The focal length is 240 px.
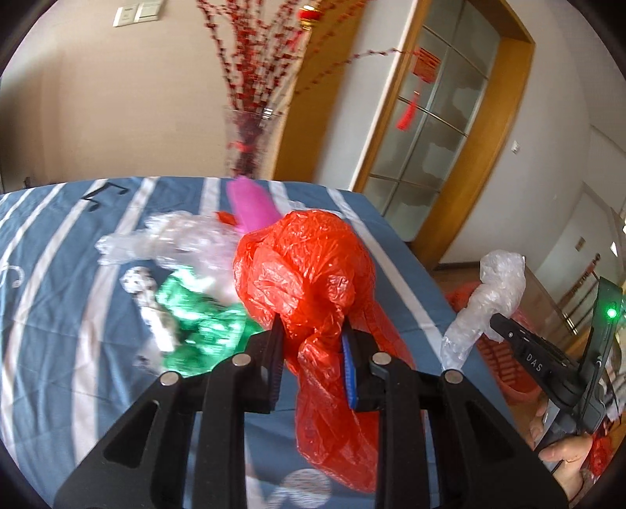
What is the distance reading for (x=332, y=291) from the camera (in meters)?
0.101

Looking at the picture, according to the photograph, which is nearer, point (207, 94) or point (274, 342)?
point (274, 342)

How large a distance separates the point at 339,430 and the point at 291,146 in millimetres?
873

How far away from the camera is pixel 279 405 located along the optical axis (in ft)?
0.569

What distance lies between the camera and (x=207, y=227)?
0.245 m

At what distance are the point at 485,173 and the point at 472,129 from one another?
357mm

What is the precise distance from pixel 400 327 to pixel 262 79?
19.38 inches

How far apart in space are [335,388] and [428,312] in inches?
10.81

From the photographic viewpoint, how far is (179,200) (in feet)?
1.173

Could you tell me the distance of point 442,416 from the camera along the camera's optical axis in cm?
5.6

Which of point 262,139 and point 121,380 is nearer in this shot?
point 121,380

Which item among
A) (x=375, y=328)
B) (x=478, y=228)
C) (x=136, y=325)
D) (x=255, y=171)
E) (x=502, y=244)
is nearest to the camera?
(x=375, y=328)

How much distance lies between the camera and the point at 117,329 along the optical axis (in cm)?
16.9

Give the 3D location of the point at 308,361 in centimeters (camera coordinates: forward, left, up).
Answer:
(9.2, 0.1, -4.3)

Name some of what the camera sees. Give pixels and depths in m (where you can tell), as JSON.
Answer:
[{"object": "green bag", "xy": [196, 313], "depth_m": 0.182}, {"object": "crumpled red plastic bag", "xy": [309, 266], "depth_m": 0.103}, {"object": "blue striped table", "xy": [59, 282]}, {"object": "clear bag", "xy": [176, 239]}]

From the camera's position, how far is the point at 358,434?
78 millimetres

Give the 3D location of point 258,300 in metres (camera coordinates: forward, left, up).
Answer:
(0.113, 0.026, -0.021)

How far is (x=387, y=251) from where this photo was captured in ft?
1.313
